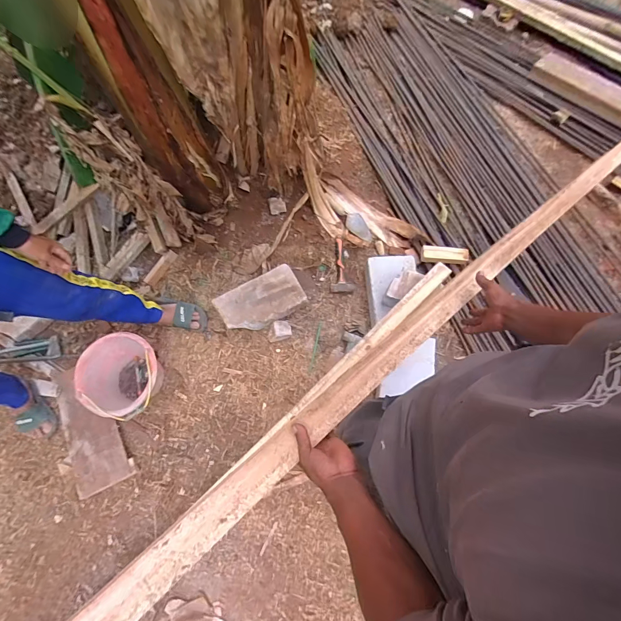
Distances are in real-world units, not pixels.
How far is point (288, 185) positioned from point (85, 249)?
1.114 metres

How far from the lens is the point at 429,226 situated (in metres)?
1.632

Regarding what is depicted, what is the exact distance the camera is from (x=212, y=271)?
1.603m

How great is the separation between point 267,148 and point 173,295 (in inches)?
33.12

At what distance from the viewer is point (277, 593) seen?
1202 millimetres

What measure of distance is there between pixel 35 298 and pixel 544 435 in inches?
45.36

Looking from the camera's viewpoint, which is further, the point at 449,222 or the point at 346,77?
the point at 346,77

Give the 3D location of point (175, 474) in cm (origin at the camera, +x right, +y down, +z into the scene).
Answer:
(-52.5, 64.1, 131.8)

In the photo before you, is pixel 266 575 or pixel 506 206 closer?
pixel 266 575

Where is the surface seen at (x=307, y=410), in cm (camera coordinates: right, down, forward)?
(-0.5, 17.7, 59.8)

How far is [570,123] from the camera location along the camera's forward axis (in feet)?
6.041

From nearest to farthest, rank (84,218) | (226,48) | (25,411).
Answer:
(226,48), (25,411), (84,218)

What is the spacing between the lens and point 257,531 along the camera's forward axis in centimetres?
125.0

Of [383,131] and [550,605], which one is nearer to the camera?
[550,605]

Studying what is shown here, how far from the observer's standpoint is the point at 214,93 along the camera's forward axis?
33.43 inches

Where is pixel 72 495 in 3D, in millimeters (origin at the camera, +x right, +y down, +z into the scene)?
(-908, 705, 1288)

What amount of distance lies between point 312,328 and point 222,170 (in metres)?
0.821

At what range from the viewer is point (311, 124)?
1.500 metres

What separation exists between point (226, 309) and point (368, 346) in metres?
0.630

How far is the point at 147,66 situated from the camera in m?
0.930

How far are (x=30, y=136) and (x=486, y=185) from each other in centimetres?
238.4

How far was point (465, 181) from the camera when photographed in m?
1.761

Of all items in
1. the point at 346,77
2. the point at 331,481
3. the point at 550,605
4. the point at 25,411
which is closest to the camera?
the point at 550,605
